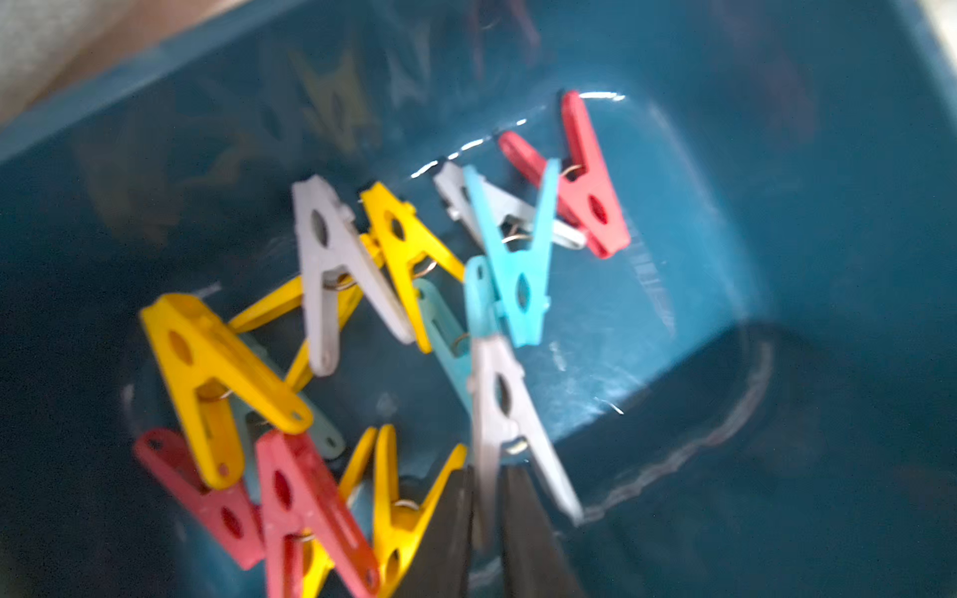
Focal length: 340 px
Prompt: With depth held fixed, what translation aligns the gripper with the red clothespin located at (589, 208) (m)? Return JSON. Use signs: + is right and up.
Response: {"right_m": 0.039, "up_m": 0.060}

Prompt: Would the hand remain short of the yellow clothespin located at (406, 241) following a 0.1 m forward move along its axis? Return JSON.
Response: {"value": false}

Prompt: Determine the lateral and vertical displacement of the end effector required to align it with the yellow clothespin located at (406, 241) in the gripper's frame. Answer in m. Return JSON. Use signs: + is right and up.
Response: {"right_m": -0.026, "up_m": 0.052}

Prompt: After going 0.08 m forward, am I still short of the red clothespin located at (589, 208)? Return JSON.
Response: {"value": false}

